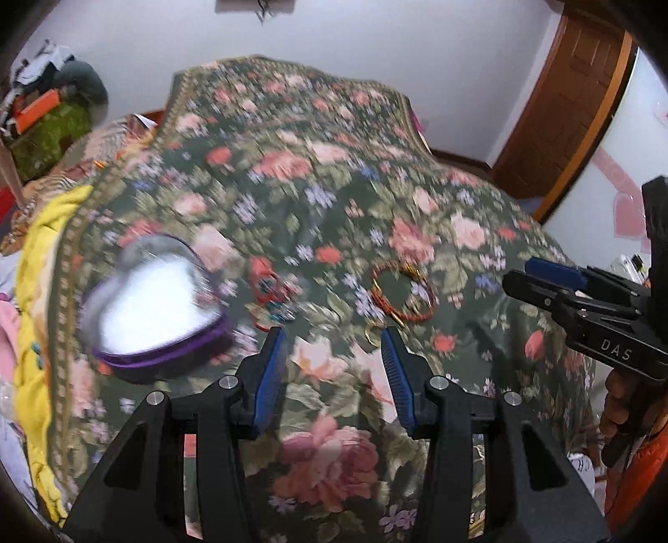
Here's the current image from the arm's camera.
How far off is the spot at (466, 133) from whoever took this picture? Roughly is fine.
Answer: Its depth is about 1703mm.
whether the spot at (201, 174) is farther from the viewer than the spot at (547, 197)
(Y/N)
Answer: N
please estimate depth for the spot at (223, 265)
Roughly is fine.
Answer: Looks like 190mm.
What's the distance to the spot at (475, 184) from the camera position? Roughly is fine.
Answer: Estimated at 314mm.
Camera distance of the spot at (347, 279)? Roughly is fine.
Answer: About 210mm.
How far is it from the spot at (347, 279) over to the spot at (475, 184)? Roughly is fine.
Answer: About 254mm, straight-line.
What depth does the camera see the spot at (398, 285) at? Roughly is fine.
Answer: 223mm or so.
